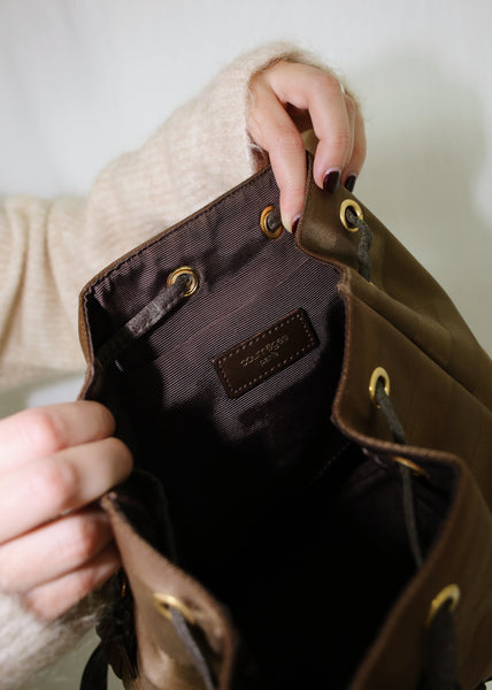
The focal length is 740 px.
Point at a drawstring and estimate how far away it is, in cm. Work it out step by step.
Position in the image: (405, 470)
Endpoints: (379, 378), (421, 565)
Span in the image = sqrt((421 - 379)**2 + (565 - 378)**2) = 192 px
True span ~ 8.5 cm
Distance from the camera = focal length * true span / span in the image = 740 * 8.5 / 192 = 32.8 cm
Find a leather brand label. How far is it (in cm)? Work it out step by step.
Position in the image: (266, 353)
Endpoints: (222, 381), (310, 324)
Span in the image = sqrt((310 - 222)**2 + (381 - 324)**2) = 105 px
True span ~ 5.6 cm
Distance from the camera = focal length * true span / span in the image = 740 * 5.6 / 105 = 39.5 cm
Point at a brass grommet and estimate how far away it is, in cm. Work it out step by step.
Position in the image: (441, 599)
Endpoints: (425, 625), (458, 587)
Span in the image = sqrt((458 - 425)**2 + (625 - 587)**2) = 50 px
True span ~ 1.9 cm
Distance from the camera = focal length * true span / span in the image = 740 * 1.9 / 50 = 28.1 cm
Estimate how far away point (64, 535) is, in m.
0.32
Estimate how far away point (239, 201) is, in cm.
38.5
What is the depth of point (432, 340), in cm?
40.7
